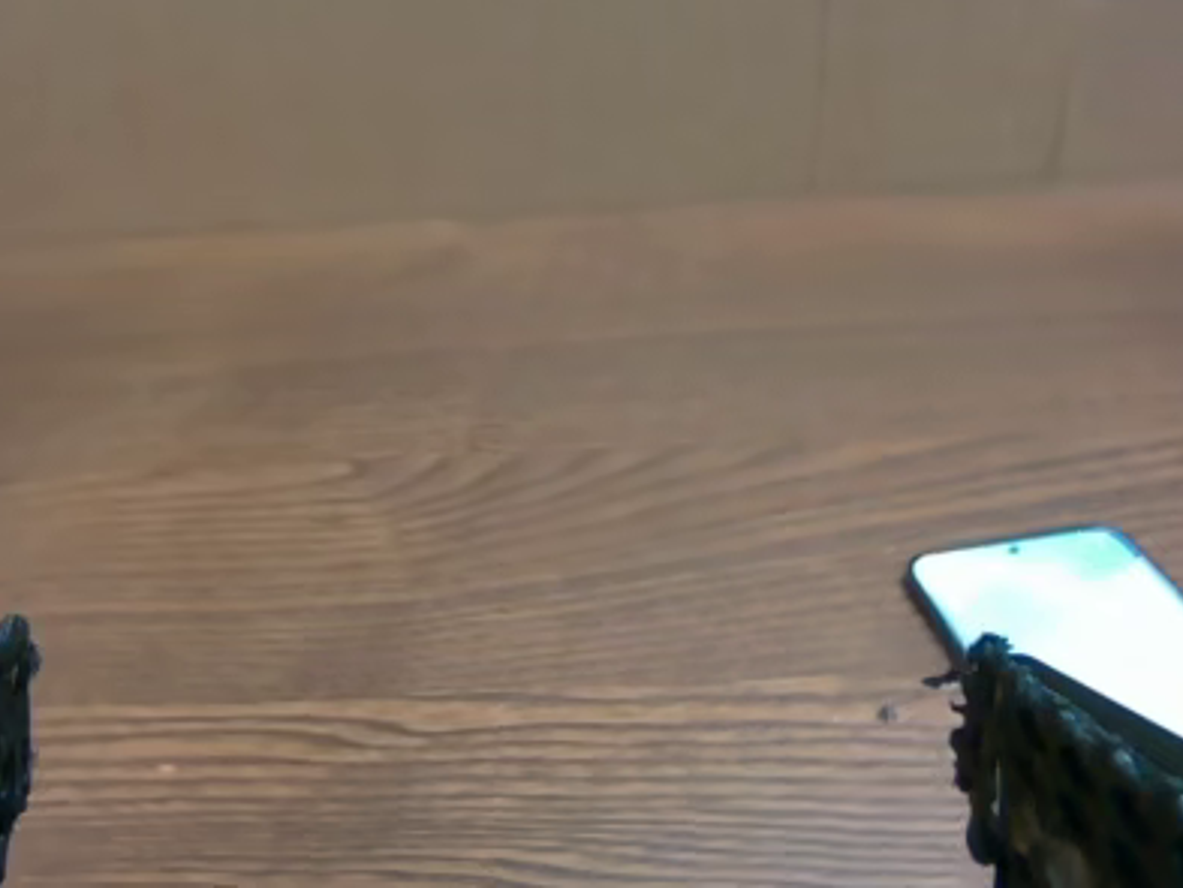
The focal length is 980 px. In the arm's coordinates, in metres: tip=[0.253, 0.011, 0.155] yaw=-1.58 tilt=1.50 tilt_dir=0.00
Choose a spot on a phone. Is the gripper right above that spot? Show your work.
Phone: pixel (1061, 588)
Spot straight below the gripper: below the picture
Error right in the picture ~ 0.169 m
Error up in the picture ~ 0.164 m
Picture right, in the arm's axes = (cos(yaw), sin(yaw)) = (cos(-1.58), sin(-1.58)) = (-0.009, -1.000)
Picture up, in the arm's axes = (-sin(yaw), cos(yaw)) = (1.000, -0.009)
Move = error right * picture right + error up * picture up = 0.169 * (-0.009, -1.000) + 0.164 * (1.000, -0.009) = (0.162, -0.170) m
Target = tip + move = (0.253, 0.011) + (0.162, -0.170) = (0.415, -0.159) m
Length of the move = sqrt(0.162**2 + (-0.170)**2) = 0.235 m
Lined up (within 0.02 m)? 0.235 >= 0.02, so no
